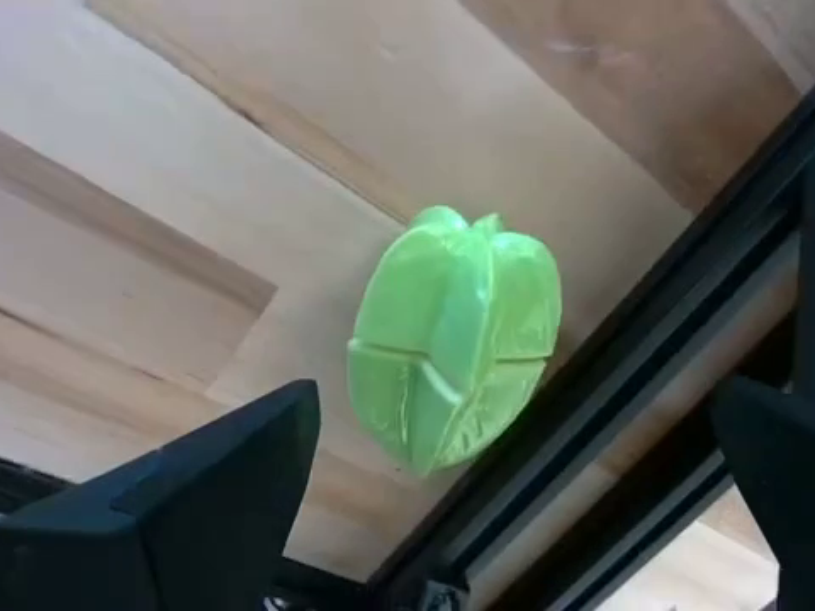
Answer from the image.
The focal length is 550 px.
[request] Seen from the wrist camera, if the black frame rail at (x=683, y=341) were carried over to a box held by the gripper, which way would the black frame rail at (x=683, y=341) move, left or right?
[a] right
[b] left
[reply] [b]
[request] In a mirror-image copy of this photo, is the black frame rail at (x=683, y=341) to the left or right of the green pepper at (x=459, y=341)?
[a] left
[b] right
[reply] [a]
